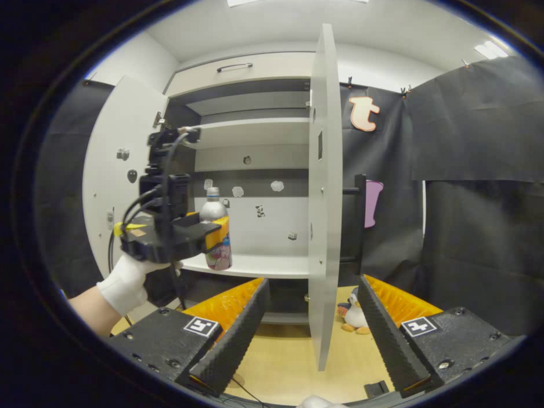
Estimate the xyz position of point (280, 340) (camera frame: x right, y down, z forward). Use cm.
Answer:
(-0.4, 55.6, 50.3)

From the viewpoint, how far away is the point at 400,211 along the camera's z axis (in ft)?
2.898

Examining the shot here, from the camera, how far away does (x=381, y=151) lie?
2.834ft

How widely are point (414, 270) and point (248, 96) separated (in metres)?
1.416

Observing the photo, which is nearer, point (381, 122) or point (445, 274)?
point (445, 274)

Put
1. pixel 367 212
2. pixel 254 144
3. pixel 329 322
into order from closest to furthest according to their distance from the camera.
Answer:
pixel 329 322 → pixel 254 144 → pixel 367 212

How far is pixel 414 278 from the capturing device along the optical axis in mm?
883

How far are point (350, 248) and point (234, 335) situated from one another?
100.8 centimetres

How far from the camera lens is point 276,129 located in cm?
50.8

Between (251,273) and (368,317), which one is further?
(251,273)

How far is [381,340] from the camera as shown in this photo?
0.199 ft

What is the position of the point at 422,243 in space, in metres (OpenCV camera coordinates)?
(0.928, 0.286, 0.856)

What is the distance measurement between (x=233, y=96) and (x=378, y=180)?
85.1 cm

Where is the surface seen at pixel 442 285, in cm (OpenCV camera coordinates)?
(85.1, 49.6, 56.2)

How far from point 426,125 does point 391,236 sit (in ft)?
2.584

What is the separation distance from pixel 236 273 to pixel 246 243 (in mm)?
309

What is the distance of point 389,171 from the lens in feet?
2.860

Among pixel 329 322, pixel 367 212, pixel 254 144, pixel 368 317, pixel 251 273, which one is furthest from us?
pixel 367 212

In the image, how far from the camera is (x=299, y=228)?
75.0 centimetres

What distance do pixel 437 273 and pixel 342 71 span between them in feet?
4.916

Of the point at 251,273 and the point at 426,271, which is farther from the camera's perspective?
the point at 426,271

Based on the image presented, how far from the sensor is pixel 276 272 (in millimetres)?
471

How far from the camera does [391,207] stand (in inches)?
35.13
